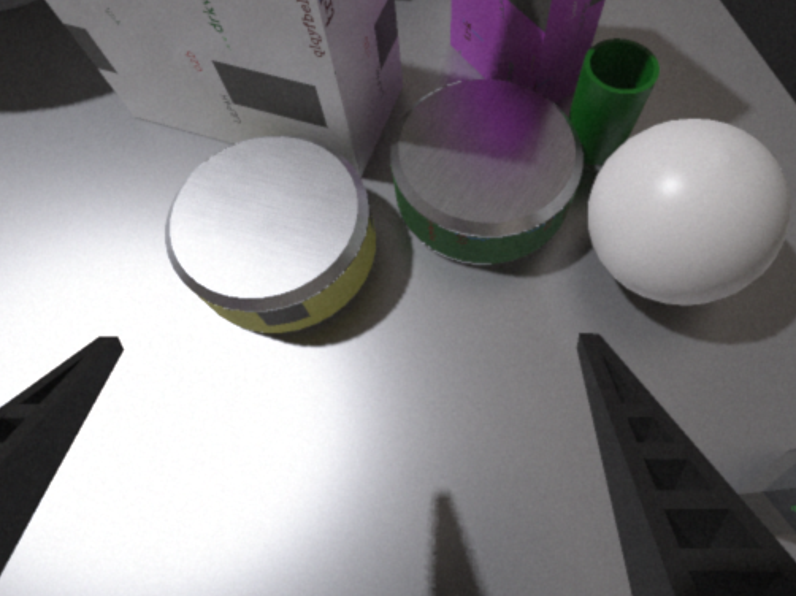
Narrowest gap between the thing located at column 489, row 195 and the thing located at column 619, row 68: 0.3 in
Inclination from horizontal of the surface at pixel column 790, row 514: 90 degrees
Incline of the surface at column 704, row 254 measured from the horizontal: 53 degrees
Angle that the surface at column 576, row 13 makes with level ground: 90 degrees
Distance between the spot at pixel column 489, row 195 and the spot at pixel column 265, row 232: 3.6 in
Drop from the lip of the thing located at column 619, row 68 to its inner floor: 1.9 in
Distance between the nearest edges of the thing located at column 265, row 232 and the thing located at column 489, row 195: 0.5 in
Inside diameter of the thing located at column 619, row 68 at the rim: 1.1 in
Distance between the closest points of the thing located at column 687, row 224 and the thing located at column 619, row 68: 0.6 in
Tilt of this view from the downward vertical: 23 degrees
